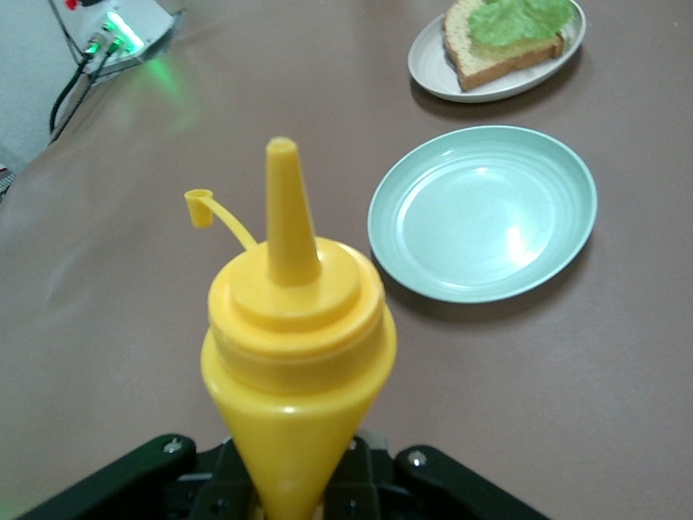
Q1. Distance of point 383,185 from the lens?
A. 10.5 inches
B. 16.9 inches
A1. B. 16.9 inches

Q2. Distance of point 487,270 from the lens?
A. 22.2 inches
B. 34.8 inches
C. 9.1 inches
D. 14.2 inches
A2. D. 14.2 inches

Q3. Distance of point 276,441 from the lens?
A. 3.7 inches
B. 6.1 inches
A3. A. 3.7 inches

Q4. Distance of point 511,229 from the lens?
A. 10.4 inches
B. 14.7 inches
A4. B. 14.7 inches

Q5. Distance of point 368,295 from the lens?
A. 3.9 inches
B. 2.2 inches
A5. A. 3.9 inches

Q6. Distance of point 212,390 from the lens?
A. 8.4 inches
B. 2.7 inches
C. 5.7 inches
D. 3.9 inches
A6. D. 3.9 inches

Q7. distance camera point 64,485
A. 15.8 inches
B. 30.9 inches
A7. A. 15.8 inches

